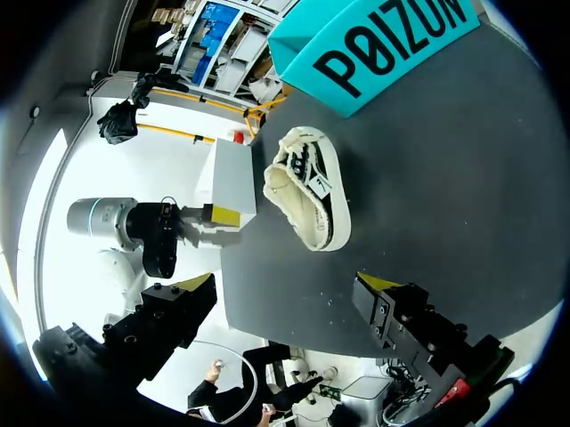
1. What's the distance to the sneaker at pixel (309,190) from the camera position?
Options: 10.8 inches | 5.0 inches | 2.3 inches
10.8 inches
2. Estimate the distance between the camera and the white box at pixel (233,186).
Options: 14.8 inches | 22.2 inches | 9.8 inches
22.2 inches
3. am i right that the surface at (258,53) is further from camera than the surface at (425,310)
Options: Yes | No
Yes
4. Okay, the surface at (271,119) versus the surface at (368,167): which one's closer to the camera?
Options: the surface at (368,167) | the surface at (271,119)
the surface at (368,167)
